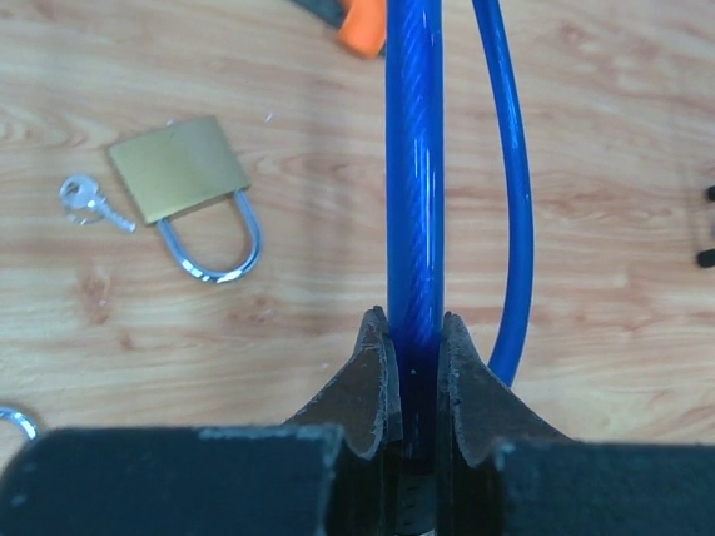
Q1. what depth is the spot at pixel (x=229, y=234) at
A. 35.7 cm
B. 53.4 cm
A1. A

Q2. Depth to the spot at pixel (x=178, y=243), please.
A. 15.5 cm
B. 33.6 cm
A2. B

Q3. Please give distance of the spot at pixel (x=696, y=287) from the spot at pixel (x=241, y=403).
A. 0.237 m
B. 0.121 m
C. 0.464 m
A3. C

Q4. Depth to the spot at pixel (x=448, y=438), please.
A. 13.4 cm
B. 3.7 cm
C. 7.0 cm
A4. C

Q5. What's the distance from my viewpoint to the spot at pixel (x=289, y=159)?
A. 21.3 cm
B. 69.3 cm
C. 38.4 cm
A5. C

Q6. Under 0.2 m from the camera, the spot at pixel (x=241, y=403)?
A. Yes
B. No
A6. B

